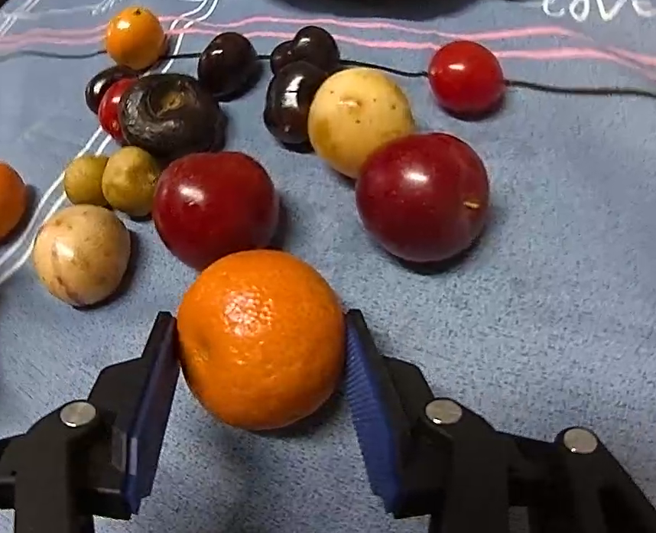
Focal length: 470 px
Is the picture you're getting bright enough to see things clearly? Yes, it's well lit.
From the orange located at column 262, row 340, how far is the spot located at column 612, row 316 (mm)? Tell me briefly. ~99 millimeters
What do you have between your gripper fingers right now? A round orange citrus fruit.
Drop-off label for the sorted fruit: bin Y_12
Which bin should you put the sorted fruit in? The sorted fruit should go in bin Y_12.
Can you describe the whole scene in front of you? Assorted round fruits or vegetables are spread over a blue-grey cloth printed with pink, white and dark lines. They come in orange, dark red, pale yellow, olive green and near-black, and some are much smaller than others. My black gripper reaches in from the bottom of the view.
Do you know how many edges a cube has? A cube has 12 edges.
